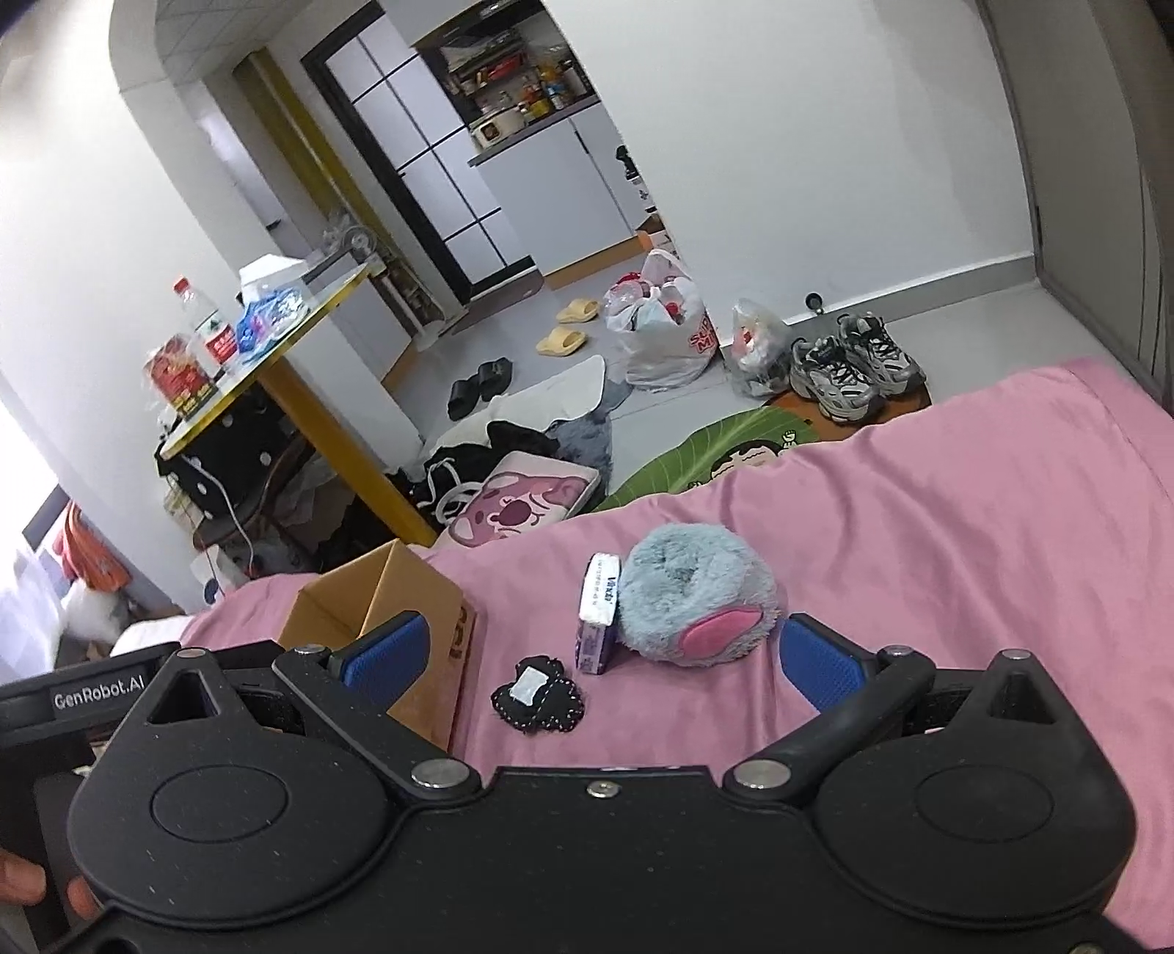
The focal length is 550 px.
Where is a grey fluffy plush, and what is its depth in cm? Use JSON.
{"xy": [687, 571], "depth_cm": 30.1}
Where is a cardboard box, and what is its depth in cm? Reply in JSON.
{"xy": [340, 594], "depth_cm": 43.9}
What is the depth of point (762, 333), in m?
1.12
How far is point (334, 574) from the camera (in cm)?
42.5
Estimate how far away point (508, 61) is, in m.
2.02
